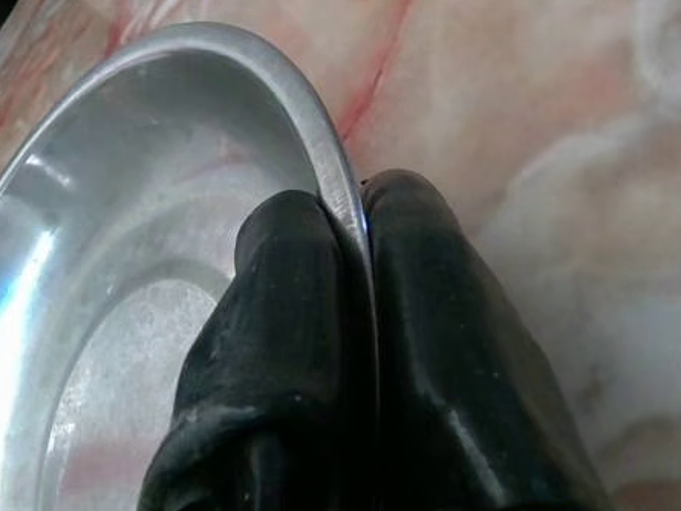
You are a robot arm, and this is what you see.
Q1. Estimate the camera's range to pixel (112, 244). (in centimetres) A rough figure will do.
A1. 18

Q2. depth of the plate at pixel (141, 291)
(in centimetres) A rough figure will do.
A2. 17

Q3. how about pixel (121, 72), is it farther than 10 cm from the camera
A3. Yes

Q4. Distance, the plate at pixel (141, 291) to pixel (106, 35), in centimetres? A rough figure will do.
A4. 31

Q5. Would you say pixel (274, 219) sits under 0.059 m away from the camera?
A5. No

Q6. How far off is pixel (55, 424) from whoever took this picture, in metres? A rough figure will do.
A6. 0.18

